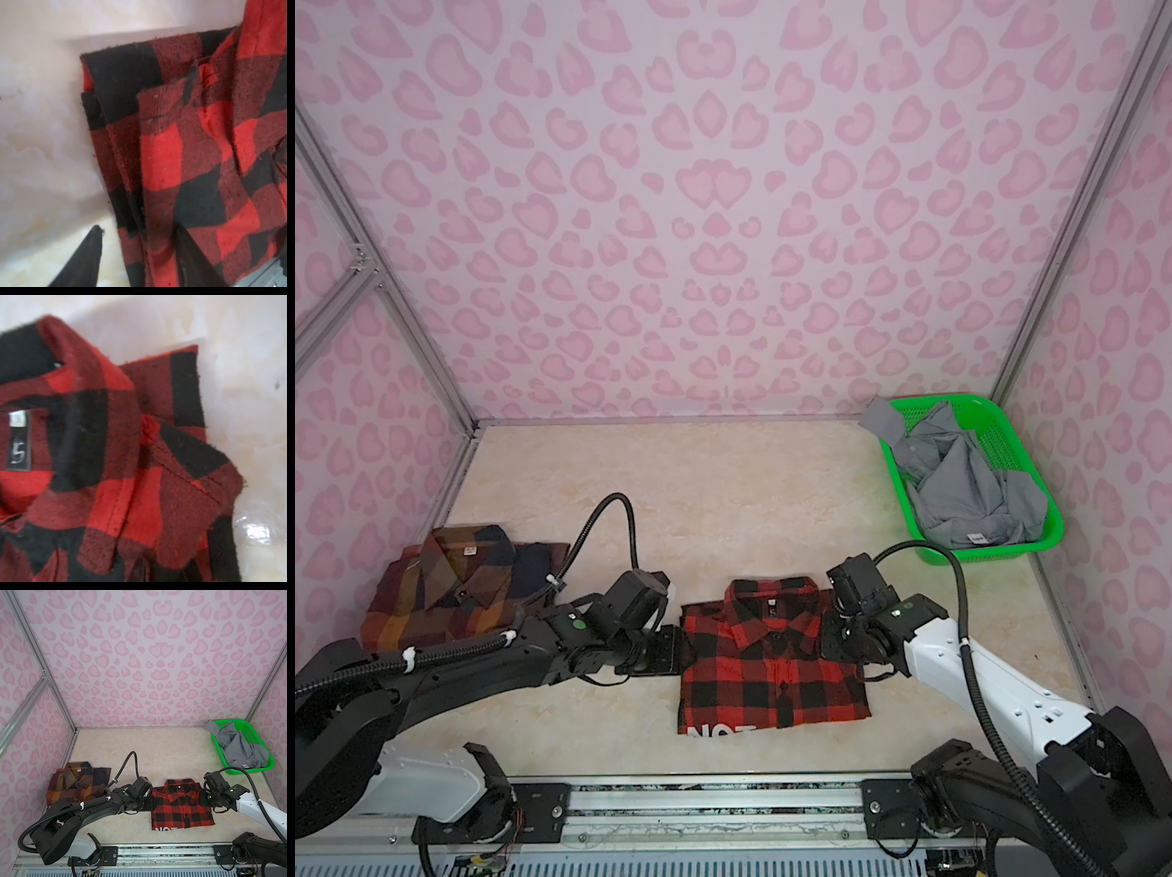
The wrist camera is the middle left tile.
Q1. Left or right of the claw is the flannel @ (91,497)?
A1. left

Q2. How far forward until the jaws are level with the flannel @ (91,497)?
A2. 0.7 inches

